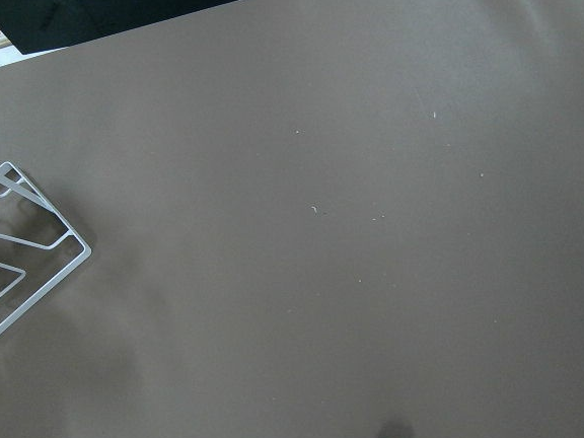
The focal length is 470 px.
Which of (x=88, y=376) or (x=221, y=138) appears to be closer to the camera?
(x=88, y=376)

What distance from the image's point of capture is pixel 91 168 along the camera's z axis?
0.49m

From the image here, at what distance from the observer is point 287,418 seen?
16.64 inches

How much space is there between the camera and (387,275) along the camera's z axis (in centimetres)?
45.7

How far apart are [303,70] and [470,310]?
0.995ft

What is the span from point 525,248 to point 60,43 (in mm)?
589

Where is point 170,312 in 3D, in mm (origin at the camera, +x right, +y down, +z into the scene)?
(-116, 90, 449)

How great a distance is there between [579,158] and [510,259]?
0.13 meters

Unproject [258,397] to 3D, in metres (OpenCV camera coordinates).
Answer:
(-0.031, 0.163, 0.427)

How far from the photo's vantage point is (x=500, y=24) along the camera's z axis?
532 millimetres

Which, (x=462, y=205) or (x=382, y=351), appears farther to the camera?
(x=462, y=205)

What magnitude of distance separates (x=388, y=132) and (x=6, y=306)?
0.42 metres

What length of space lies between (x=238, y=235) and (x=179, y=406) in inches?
6.58

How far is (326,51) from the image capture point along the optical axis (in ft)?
1.72

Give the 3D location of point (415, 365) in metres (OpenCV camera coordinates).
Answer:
(0.114, 0.136, 0.434)

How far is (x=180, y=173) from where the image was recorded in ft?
1.60

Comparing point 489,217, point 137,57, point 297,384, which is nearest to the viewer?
point 297,384

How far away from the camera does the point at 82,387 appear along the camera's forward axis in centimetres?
43.1

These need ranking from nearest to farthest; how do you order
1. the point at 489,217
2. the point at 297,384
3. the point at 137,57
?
the point at 297,384 < the point at 489,217 < the point at 137,57

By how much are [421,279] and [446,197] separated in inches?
3.51

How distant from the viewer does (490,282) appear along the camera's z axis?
455 millimetres

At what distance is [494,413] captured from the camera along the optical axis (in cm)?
42.3
